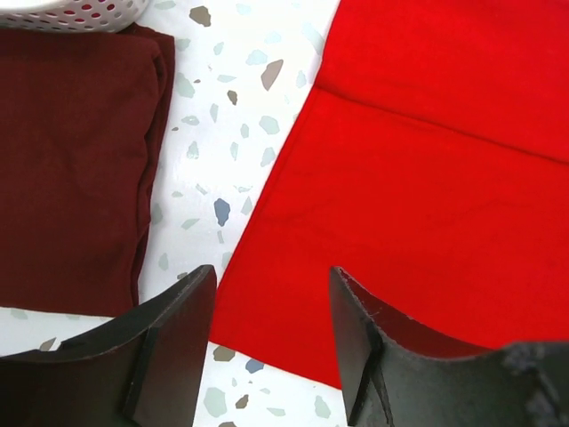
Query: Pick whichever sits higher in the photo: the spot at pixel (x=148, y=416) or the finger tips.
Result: In the photo, the finger tips appear higher than the spot at pixel (x=148, y=416).
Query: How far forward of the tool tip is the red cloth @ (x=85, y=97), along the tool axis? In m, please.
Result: 0.154 metres or so.
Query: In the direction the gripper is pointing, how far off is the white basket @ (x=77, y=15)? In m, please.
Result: 0.171 metres ahead.
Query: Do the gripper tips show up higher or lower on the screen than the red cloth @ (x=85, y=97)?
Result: The gripper tips are lower in the shot.
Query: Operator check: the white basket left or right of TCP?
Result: My answer: left.
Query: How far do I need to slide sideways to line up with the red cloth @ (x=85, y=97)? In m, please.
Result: Best guess: 0.141 metres to the left.
